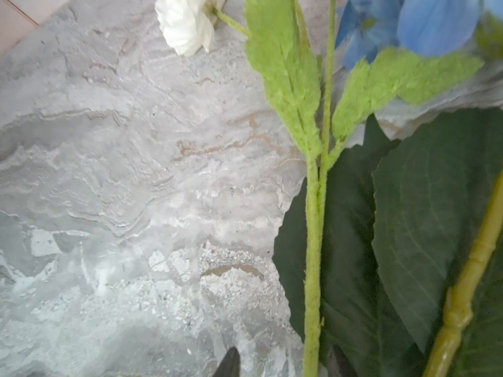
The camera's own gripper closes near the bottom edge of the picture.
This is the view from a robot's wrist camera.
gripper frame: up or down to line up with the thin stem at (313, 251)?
up
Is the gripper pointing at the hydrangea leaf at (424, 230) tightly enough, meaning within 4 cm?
nope
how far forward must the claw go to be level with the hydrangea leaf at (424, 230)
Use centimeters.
2.7 cm
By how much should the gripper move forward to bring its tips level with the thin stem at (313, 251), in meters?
0.037 m
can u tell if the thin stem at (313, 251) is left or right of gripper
right
